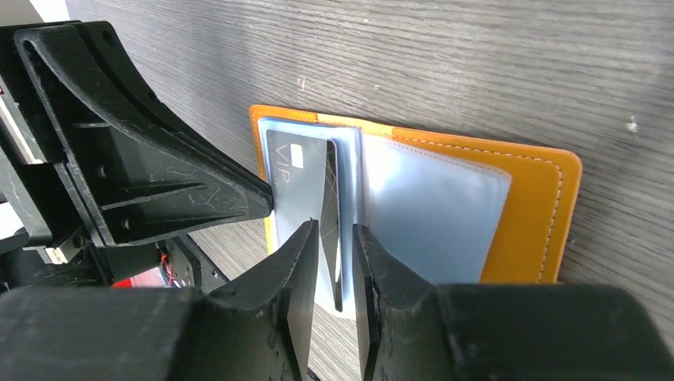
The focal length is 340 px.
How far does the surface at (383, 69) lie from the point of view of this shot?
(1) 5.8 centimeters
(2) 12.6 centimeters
(2)
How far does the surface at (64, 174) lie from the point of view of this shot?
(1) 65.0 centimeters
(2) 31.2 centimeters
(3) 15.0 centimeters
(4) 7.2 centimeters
(3)
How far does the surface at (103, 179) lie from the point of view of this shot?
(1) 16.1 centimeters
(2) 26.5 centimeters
(1)
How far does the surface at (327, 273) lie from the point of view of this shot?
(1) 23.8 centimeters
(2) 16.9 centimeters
(2)
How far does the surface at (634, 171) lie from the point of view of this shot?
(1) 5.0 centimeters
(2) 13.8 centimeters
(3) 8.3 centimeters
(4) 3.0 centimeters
(3)
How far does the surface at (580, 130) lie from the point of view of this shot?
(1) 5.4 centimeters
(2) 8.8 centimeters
(2)
